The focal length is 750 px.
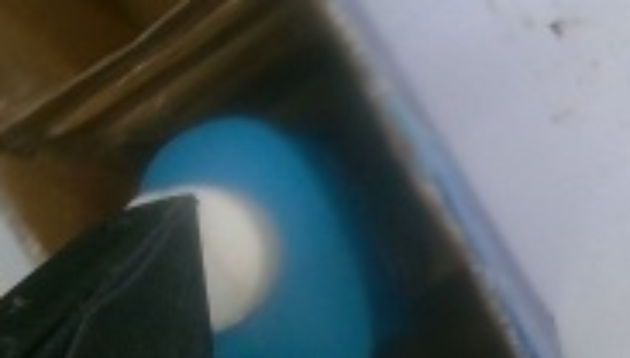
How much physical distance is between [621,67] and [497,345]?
142 millimetres

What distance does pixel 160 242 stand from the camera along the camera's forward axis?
0.288 feet

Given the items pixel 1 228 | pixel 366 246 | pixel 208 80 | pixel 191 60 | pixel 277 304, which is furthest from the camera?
pixel 1 228

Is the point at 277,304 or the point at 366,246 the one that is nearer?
the point at 277,304

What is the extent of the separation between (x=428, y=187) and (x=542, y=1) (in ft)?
0.621

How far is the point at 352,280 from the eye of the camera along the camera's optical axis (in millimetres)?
199

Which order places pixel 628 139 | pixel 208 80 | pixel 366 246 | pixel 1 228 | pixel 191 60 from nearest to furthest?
pixel 366 246 < pixel 191 60 < pixel 208 80 < pixel 628 139 < pixel 1 228

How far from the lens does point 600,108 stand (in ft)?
1.088

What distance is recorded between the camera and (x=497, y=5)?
342 mm

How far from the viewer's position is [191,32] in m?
0.223

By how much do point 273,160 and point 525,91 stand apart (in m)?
0.183

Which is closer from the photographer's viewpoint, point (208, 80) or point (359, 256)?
point (359, 256)

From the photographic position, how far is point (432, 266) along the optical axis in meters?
0.345

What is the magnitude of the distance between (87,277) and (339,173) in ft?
0.461

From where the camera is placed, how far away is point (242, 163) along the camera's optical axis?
196 mm

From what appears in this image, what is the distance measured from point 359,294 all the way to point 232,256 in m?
0.046

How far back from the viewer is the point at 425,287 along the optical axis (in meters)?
0.346

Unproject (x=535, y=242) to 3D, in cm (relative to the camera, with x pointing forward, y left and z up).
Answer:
(33.9, -10.3, -3.0)

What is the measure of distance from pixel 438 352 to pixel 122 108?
18.3cm

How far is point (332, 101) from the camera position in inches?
13.28

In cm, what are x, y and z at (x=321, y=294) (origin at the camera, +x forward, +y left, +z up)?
(19.3, -0.2, -2.9)

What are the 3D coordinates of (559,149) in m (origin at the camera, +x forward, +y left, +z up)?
(0.336, -0.114, 0.014)

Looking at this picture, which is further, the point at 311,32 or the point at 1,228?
the point at 1,228
